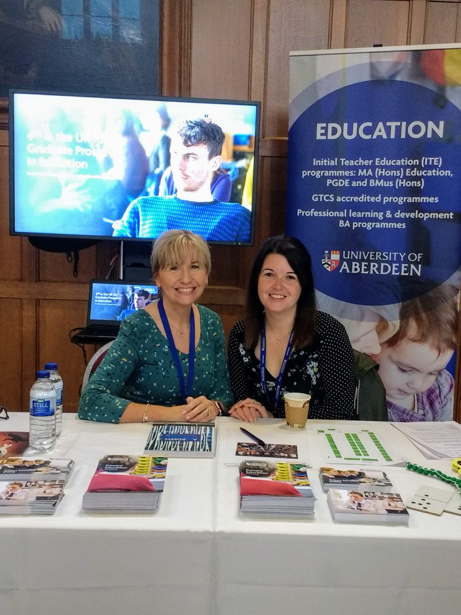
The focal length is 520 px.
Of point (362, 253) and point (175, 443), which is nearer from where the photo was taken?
point (175, 443)

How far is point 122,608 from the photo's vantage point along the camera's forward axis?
0.92 meters

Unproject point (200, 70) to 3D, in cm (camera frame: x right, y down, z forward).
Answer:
(-18, -141, 308)

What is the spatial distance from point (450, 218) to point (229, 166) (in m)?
1.18

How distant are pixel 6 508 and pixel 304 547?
56 centimetres

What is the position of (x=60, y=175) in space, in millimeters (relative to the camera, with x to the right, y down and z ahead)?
(-912, -709, 2777)

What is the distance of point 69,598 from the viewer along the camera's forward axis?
92 cm

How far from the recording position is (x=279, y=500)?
1.00 metres

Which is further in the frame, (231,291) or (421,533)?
(231,291)

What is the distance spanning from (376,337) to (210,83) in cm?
178

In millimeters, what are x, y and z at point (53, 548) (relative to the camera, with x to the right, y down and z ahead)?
(-316, 429, 923)

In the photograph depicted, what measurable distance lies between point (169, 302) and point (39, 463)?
0.80 meters

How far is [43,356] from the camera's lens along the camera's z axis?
10.6 ft

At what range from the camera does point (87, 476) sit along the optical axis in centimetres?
116

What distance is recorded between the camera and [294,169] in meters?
2.80

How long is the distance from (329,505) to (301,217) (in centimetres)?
198

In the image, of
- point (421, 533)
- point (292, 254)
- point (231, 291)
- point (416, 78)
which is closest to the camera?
point (421, 533)

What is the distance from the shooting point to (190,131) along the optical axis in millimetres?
2748

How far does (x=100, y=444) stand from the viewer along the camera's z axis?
137cm

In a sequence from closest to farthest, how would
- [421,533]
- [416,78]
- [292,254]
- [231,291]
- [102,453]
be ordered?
1. [421,533]
2. [102,453]
3. [292,254]
4. [416,78]
5. [231,291]

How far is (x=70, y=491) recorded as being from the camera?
1.07 meters

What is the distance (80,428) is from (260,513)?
71 centimetres

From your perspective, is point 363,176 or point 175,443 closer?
point 175,443
